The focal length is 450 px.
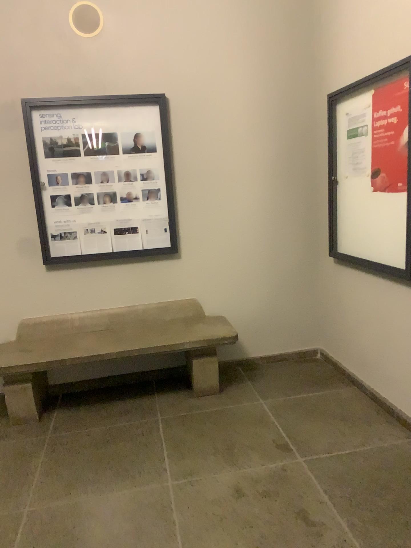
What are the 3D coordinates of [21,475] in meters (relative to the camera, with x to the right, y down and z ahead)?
(-0.97, 1.10, 2.41)

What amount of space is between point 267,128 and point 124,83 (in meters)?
1.08

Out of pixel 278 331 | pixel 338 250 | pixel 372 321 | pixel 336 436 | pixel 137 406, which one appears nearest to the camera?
pixel 336 436

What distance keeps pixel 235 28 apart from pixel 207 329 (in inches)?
84.6

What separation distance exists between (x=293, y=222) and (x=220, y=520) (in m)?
2.22

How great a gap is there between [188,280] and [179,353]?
56 cm

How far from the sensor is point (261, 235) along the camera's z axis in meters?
3.50

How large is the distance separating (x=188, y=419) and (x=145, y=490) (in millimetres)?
685

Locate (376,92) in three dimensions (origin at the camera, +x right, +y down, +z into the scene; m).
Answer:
(0.99, -1.01, 2.59)

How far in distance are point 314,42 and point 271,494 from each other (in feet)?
9.86

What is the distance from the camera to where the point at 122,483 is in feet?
7.43

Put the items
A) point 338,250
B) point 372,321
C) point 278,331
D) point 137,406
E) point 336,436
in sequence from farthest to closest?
1. point 278,331
2. point 338,250
3. point 137,406
4. point 372,321
5. point 336,436

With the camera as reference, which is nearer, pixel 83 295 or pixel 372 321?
pixel 372 321

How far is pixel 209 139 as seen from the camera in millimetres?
3318

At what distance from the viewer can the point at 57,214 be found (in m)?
3.21

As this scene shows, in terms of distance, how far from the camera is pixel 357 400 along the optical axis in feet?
9.65

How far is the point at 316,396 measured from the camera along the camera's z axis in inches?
119

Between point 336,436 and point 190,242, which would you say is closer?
point 336,436

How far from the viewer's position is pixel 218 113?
10.8 feet

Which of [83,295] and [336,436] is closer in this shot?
[336,436]

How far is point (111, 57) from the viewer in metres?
3.11

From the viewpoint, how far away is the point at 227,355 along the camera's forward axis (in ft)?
11.9

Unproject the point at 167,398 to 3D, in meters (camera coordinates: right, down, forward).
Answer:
(-0.26, 0.91, 3.16)
